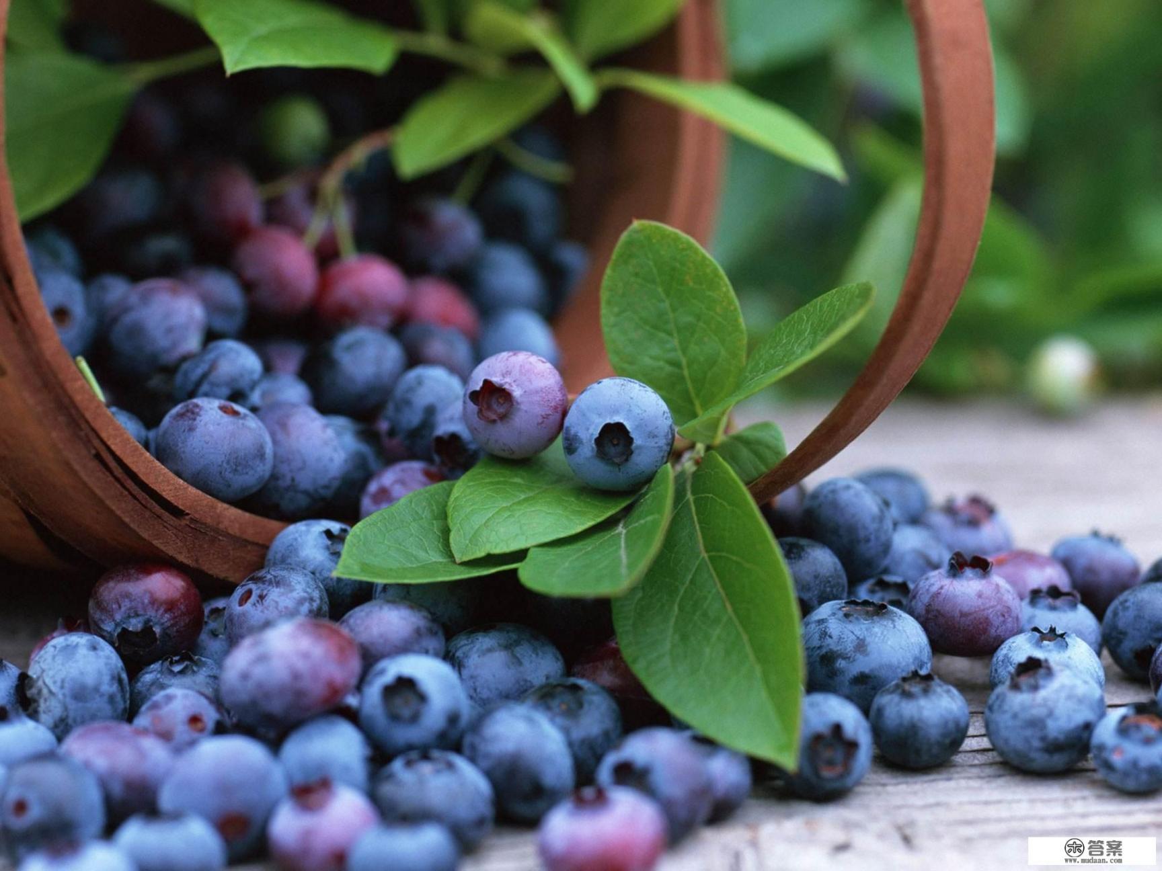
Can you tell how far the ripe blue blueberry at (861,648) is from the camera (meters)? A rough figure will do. 0.24
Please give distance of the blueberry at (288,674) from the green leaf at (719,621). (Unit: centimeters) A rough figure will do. 5
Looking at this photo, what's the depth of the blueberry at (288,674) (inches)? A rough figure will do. 8
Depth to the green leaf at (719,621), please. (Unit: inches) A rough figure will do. 9
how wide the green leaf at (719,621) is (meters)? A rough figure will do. 0.02
